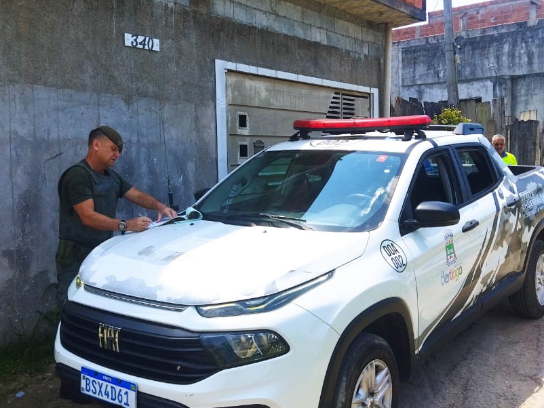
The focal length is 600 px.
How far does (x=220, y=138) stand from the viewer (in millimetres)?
6548

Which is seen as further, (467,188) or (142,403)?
(467,188)

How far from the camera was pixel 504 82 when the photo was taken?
21.8m

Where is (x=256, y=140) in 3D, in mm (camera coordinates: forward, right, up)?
(7201, -191, 761)

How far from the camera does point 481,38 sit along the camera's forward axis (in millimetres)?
23120

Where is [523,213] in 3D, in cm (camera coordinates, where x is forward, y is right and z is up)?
(511, 212, -7)

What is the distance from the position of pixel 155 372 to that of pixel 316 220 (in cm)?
126

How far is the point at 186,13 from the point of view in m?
6.10

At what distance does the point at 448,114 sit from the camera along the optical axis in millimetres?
11097

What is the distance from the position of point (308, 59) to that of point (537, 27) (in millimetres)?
17155

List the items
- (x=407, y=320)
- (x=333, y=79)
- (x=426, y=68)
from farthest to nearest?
(x=426, y=68) → (x=333, y=79) → (x=407, y=320)

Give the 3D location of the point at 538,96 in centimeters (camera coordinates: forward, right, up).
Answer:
(2077, 920, 371)

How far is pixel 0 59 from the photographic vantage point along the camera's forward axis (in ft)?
15.1

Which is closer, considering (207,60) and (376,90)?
(207,60)

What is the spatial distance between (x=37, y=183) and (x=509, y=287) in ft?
12.8

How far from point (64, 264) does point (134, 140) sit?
63.1 inches

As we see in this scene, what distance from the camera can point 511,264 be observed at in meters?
4.86

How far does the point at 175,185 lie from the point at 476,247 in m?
3.07

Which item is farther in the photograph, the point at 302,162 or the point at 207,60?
the point at 207,60

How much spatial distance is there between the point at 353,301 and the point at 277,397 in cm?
58

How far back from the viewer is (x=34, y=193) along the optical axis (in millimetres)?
4864

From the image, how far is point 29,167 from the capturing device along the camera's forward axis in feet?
15.8

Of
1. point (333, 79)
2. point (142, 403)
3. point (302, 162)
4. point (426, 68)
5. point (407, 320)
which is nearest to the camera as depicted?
point (142, 403)
